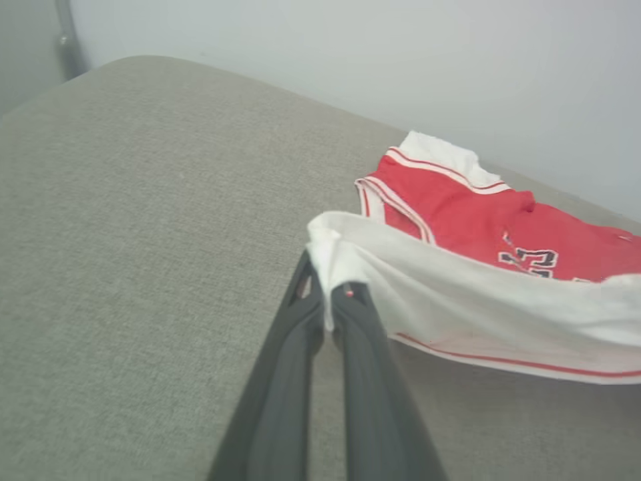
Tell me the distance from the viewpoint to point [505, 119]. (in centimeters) 60.9 centimeters.
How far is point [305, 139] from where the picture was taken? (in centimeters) 39.2 centimeters.
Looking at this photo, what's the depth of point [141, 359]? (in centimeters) 20.6 centimeters.
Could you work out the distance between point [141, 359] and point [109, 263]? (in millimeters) 75 millimeters.
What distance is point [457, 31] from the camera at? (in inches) 20.8 inches.
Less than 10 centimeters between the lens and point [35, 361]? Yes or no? No.
